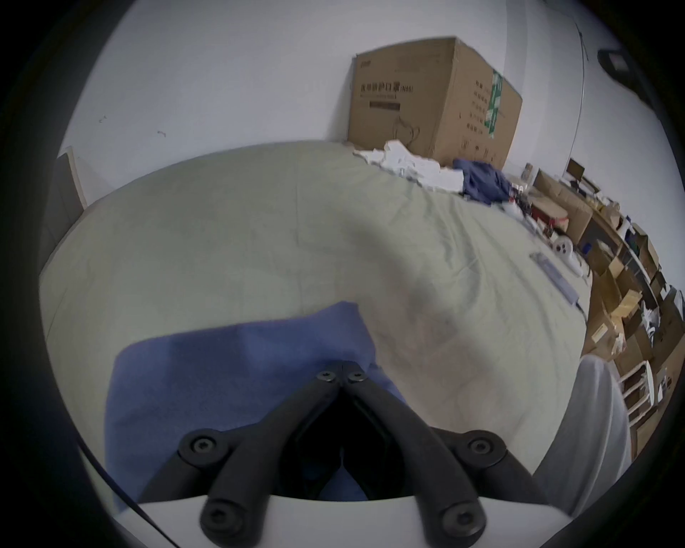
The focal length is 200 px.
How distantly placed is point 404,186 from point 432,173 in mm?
113

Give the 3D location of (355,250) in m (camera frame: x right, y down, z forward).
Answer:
(0.015, -0.029, 0.246)

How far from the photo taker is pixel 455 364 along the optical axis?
0.495 ft

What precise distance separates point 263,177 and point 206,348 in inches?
16.10

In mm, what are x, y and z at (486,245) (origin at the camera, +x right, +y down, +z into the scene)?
(255, -51, 300)

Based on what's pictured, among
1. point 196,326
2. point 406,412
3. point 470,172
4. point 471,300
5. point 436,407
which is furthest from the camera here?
point 470,172

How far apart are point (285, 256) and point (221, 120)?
0.901 metres

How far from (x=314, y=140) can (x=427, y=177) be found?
663 millimetres

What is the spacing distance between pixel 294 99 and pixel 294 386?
1.072 m

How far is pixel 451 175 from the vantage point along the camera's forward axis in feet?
1.561

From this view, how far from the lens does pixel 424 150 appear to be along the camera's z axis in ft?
1.751

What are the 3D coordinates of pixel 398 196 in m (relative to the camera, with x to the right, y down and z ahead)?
(0.115, -0.161, 0.388)

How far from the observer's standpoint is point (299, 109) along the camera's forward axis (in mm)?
735

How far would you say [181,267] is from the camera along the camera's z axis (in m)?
0.195

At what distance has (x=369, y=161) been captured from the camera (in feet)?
1.878

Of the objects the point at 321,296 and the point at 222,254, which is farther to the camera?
the point at 222,254

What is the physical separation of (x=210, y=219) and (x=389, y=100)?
75.7cm

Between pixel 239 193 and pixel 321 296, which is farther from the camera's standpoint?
pixel 239 193

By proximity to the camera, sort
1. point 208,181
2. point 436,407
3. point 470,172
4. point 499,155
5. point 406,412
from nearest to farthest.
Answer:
point 406,412 → point 436,407 → point 208,181 → point 470,172 → point 499,155

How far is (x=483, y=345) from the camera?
165 millimetres

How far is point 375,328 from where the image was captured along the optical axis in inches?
6.82

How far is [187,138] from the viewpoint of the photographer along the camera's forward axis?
1.933ft

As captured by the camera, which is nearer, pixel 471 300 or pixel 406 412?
pixel 406 412
